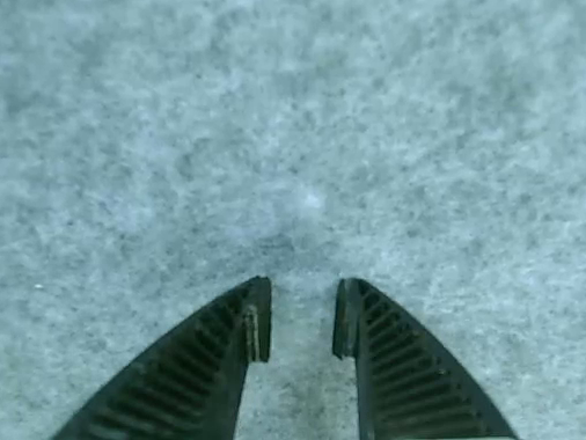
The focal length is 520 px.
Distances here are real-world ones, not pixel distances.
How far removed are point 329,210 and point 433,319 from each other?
3.9cm

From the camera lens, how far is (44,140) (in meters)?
0.109

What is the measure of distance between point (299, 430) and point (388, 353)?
5.9cm

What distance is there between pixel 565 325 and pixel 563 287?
1.1 centimetres

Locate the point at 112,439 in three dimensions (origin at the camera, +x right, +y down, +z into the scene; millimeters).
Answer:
(-26, 32, 79)

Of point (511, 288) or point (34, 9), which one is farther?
point (511, 288)

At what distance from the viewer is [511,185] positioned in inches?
4.32

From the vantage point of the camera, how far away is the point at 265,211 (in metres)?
0.113

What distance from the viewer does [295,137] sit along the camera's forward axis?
0.344 ft

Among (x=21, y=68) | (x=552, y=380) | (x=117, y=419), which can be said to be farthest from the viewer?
(x=552, y=380)

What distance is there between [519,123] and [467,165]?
1.3 centimetres

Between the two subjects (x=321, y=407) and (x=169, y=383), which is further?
(x=321, y=407)

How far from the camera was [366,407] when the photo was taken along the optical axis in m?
0.088

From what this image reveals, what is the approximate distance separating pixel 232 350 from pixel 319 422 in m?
0.056

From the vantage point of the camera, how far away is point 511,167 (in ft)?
0.353

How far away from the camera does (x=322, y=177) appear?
10.9 cm

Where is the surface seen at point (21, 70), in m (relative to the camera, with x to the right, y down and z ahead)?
(-0.053, -0.029, 0.102)

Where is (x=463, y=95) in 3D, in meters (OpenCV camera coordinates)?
(0.033, -0.024, 0.100)

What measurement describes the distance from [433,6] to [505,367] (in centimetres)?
9.0

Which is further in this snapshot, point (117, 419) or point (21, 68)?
point (21, 68)

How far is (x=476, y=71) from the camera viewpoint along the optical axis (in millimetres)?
98

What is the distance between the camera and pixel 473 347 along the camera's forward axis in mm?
129

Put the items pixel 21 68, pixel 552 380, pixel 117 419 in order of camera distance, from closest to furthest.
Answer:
pixel 117 419 < pixel 21 68 < pixel 552 380
